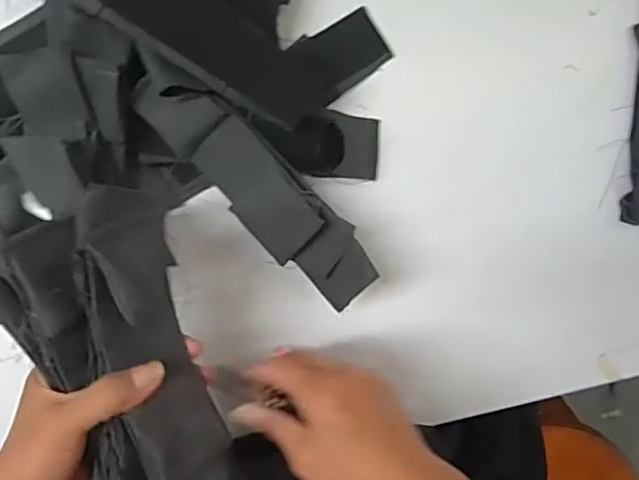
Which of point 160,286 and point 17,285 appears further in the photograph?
point 160,286

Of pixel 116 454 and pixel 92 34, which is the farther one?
pixel 92 34

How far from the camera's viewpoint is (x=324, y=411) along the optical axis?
313 mm

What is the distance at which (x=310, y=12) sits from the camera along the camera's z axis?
1.398 ft

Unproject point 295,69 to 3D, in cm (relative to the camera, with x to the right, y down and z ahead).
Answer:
(-1.6, -12.4, 42.5)

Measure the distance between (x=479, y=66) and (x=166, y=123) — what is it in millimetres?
237

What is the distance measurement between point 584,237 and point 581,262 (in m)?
0.023

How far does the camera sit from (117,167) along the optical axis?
1.335 ft

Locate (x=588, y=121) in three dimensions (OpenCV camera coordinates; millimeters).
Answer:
(217, -95, 447)

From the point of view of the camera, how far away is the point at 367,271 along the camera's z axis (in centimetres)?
38.2

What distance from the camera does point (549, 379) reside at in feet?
1.518

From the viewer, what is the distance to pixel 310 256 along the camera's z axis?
0.390 meters

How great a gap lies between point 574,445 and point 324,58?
1.733 feet

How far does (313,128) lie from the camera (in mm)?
407

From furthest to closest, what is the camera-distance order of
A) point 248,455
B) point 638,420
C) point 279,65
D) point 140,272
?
1. point 638,420
2. point 279,65
3. point 248,455
4. point 140,272

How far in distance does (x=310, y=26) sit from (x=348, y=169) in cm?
10.8

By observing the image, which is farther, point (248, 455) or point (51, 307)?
point (248, 455)

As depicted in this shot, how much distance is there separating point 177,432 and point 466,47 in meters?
0.336

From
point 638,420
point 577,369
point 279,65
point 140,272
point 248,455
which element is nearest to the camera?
point 140,272

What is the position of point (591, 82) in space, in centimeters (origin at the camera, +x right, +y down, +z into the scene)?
(21.9, -12.6, 44.3)

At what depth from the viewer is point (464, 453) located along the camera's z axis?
0.457 metres

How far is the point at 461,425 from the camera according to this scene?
46.9 cm

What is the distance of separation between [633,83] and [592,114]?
0.131 ft
